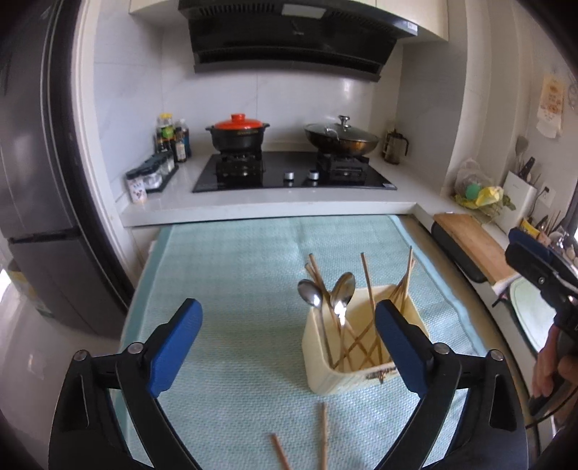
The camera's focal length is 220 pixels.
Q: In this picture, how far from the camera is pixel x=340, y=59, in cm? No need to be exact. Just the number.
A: 76
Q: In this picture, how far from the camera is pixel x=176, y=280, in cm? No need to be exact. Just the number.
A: 47
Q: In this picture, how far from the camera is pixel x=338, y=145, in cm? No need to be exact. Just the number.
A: 76
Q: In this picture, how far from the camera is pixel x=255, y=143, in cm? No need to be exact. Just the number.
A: 79
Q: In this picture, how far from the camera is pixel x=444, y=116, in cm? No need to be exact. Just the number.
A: 69
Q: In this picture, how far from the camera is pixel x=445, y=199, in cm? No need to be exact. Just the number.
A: 78
